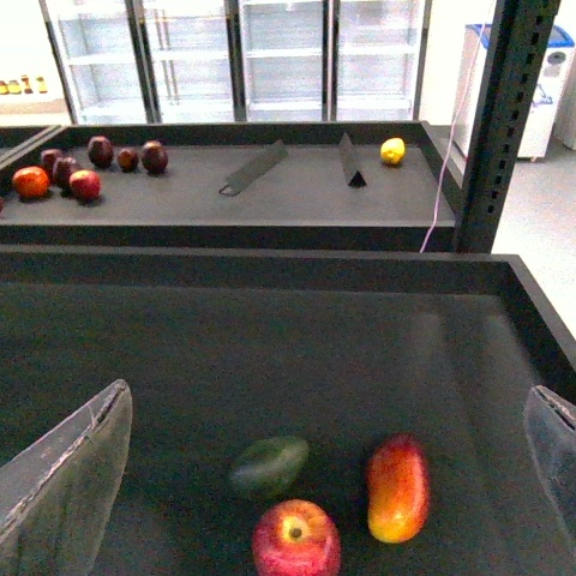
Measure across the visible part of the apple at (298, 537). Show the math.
True size: about 7.9 cm
Edge pixels: (252, 537), (339, 537)
Size in the image = 339 - 252 = 87 px
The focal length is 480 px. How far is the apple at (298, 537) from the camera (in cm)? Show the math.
Depth = focal length * true size / size in the image = 480 * 7.9 / 87 = 43.6 cm
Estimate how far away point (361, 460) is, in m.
0.544
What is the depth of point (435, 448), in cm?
55.9
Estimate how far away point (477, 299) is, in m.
0.825
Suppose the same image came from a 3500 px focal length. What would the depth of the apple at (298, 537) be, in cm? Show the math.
Depth = focal length * true size / size in the image = 3500 * 7.9 / 87 = 317.8 cm
